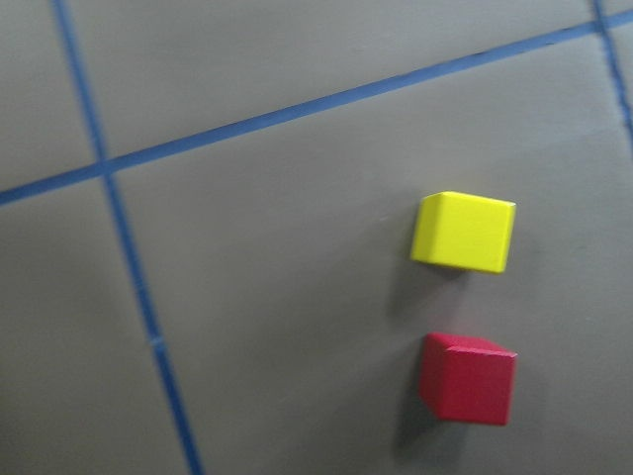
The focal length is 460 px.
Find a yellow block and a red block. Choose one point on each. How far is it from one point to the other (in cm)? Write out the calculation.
Yellow block: at (462, 230), depth ≈ 30.4 cm
Red block: at (467, 375), depth ≈ 30.5 cm
Difference across the image ≈ 9.6 cm
Depth difference = 30.5 - 30.4 = 0.1 cm
Total distance = sqrt(difference across the image^2 + depth difference^2) = sqrt(9.6^2 + 0.1^2) = 9.6 cm
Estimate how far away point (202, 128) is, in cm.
34.3
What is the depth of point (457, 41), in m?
0.356
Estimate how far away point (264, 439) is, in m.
0.344
